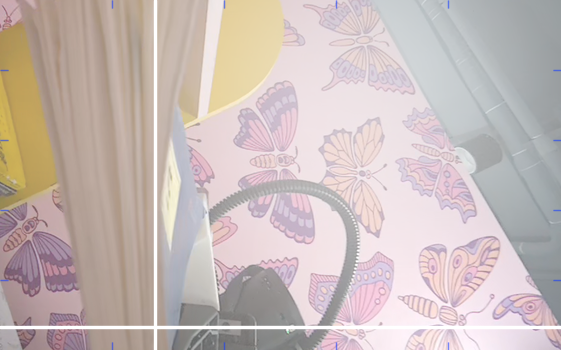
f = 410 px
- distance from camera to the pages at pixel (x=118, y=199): 6.2 cm
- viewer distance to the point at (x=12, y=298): 71.1 cm
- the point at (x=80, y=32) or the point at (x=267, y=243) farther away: The point at (x=267, y=243)
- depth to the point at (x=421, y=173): 98.3 cm
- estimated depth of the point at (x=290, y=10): 97.4 cm
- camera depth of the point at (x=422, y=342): 91.8 cm
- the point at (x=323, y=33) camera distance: 98.4 cm
